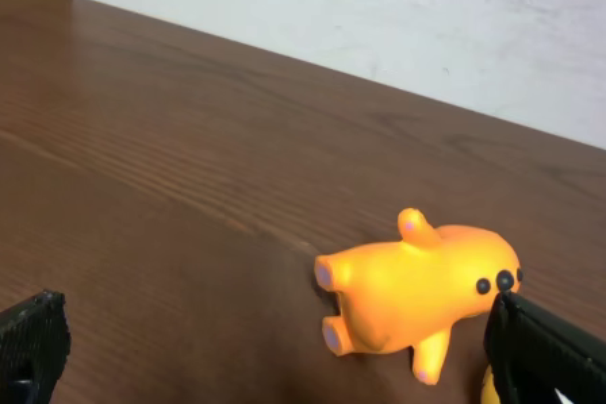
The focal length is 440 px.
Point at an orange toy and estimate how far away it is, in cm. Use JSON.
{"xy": [417, 283], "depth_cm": 24.5}
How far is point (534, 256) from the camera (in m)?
0.38
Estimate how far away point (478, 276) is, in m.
0.26
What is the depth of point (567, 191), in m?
0.46
